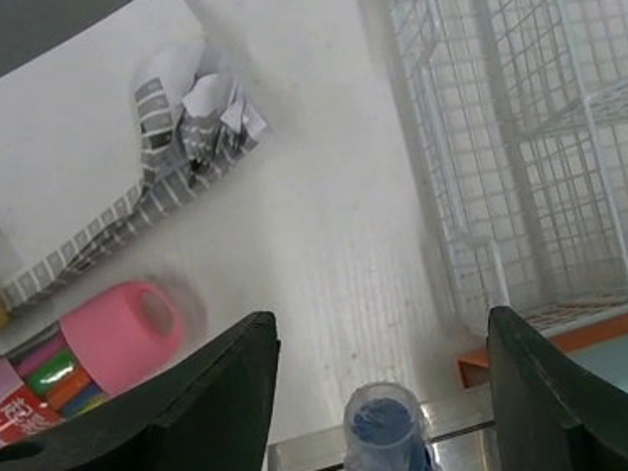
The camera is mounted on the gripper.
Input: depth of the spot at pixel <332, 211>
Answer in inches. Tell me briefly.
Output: Relative to the camera, the spot at pixel <332, 211> sits at a depth of 13.7 in.
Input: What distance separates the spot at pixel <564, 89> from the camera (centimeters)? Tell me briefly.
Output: From the lens, the spot at pixel <564, 89> is about 37.0 cm away.
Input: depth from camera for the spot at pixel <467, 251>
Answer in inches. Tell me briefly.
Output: From where the picture was taken, the spot at pixel <467, 251> is about 13.8 in away.
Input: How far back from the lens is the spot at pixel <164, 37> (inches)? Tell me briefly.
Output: The estimated depth of the spot at pixel <164, 37> from the camera is 12.8 in.
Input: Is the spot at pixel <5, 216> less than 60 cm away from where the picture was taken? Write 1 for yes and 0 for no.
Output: 1
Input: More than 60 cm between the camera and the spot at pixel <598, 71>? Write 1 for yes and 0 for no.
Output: 0
